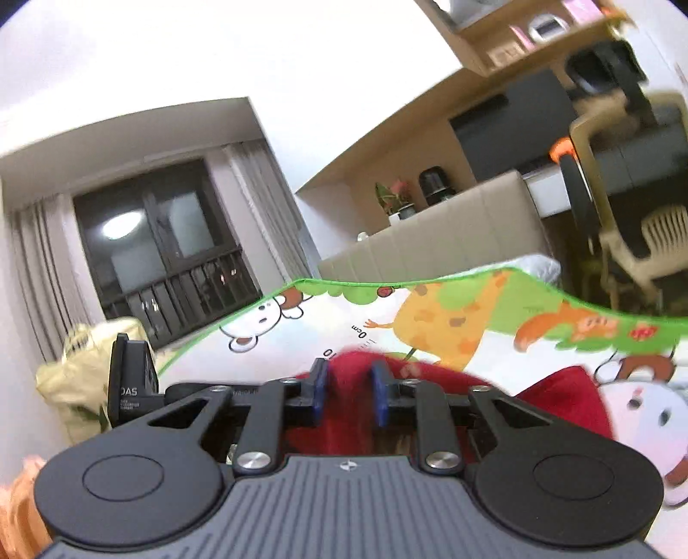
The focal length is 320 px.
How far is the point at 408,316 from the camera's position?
754 millimetres

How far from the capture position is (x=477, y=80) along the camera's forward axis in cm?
124.8

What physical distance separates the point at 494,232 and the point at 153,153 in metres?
2.552

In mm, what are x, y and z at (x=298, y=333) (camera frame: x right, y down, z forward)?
(-115, 96, 728)

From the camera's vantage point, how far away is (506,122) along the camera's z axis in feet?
4.390

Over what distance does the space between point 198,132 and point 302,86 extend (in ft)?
3.440

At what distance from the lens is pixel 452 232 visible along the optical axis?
136.6 cm

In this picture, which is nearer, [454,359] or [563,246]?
[454,359]

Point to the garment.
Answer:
(555, 400)

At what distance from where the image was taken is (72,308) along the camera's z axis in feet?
5.655

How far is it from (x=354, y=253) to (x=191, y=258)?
4.801 ft

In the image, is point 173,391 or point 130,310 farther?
point 130,310

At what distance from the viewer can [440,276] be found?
1.474m

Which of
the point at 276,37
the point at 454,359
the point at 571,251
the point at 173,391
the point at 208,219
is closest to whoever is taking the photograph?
the point at 173,391

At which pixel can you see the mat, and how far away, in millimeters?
(473, 310), 691 millimeters

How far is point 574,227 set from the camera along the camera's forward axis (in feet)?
3.527

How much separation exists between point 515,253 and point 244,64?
7.758 ft

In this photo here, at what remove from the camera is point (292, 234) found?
278.6cm

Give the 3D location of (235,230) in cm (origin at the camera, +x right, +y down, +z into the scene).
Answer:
(-97.7, -52.4, 261.8)
